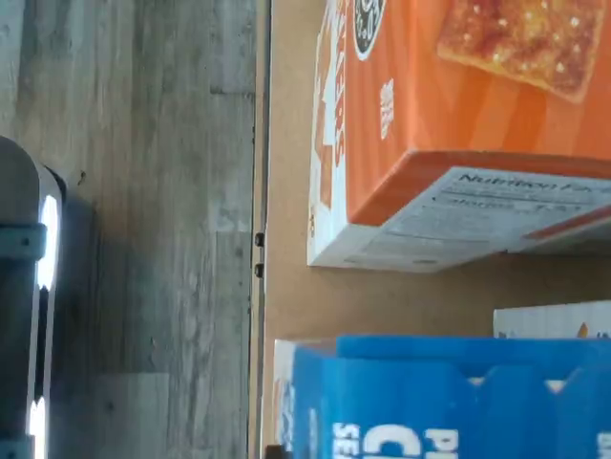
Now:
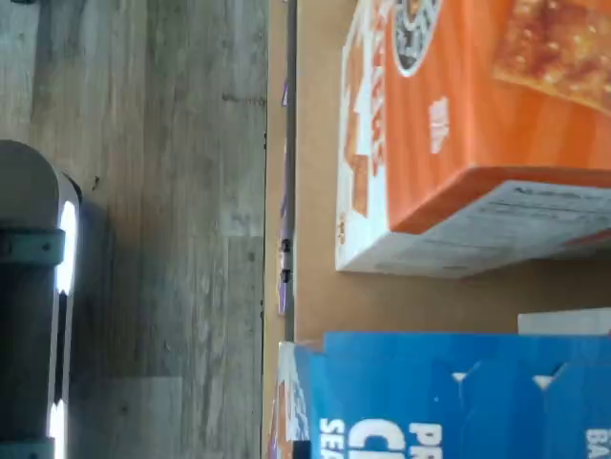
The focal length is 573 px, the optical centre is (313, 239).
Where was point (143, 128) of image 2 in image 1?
[130, 122]
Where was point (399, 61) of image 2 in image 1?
[357, 45]
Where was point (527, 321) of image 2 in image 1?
[502, 317]
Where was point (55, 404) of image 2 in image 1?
[36, 401]
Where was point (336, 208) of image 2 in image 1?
[308, 201]
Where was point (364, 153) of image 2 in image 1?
[329, 143]
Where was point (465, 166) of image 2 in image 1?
[407, 151]
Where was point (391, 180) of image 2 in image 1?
[350, 169]
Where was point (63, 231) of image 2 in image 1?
[44, 226]
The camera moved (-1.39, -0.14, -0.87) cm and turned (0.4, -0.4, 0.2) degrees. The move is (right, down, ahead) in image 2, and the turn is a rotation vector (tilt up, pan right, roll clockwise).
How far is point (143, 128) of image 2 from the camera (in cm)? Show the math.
Match in image 1: (130, 122)
Lens distortion: small
Corrected for the turn = (130, 122) rotated by (-0.4, 0.4, -0.2) degrees = (134, 127)
Parallax in x = 134 - 143 = -9 px, too small to triangulate
Depth ≈ 106.9 cm
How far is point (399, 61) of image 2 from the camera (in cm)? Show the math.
Match in image 1: (357, 45)
Lens distortion: small
Corrected for the turn = (357, 45) rotated by (-0.4, 0.4, -0.2) degrees = (360, 49)
Parallax in x = 360 - 399 = -39 px
Pixels from centre = 360 - 313 = 47 px
Depth = (focal length × move right - pixels from centre × move ahead) / parallax = (573 × (-1.39) - 47 × (-0.87)) / (-39) = (-796.47 - (-40.89)) / (-39) = -755.58 / (-39) = 19.4 cm
